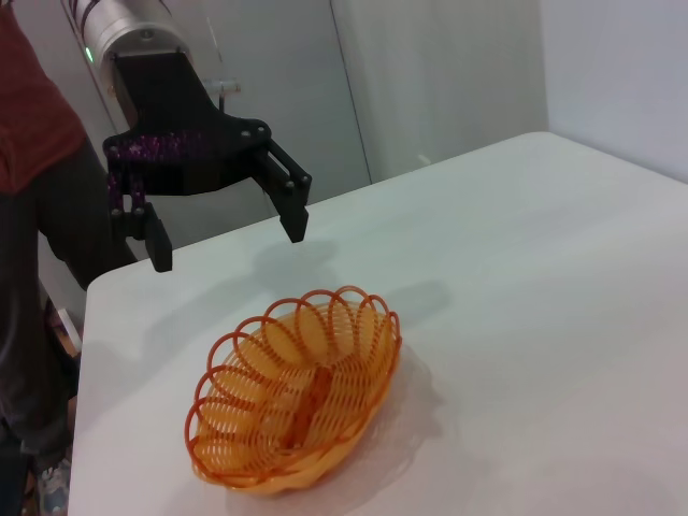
Question: Let me know whether pixel 626,43 is farther from the camera than 100 centimeters. Return a boolean.
Answer: false

Question: Depth estimate for pixel 612,23, please. A rough figure will do.
Answer: 69 centimeters

Question: Measure pixel 585,357 to pixel 117,403, straight line. A rough figure will do.
Answer: 37 centimeters

Question: what is distance of pixel 25,488 to the camera
A rough figure will do.
Answer: 144 centimeters

Question: Find the distance between pixel 464,276 and pixel 331,167. A rough figure will do.
Answer: 159 centimeters

Question: Depth to pixel 331,167, please. A rough figure will do.
Answer: 214 centimeters

Question: Find the real distance, not the image one, between pixel 626,43 and pixel 25,488. A rough figure will do.
Answer: 144 centimeters

Question: Estimate the depth separation of pixel 464,276 relative to pixel 585,357. A rough figure will do.
Answer: 12 centimeters

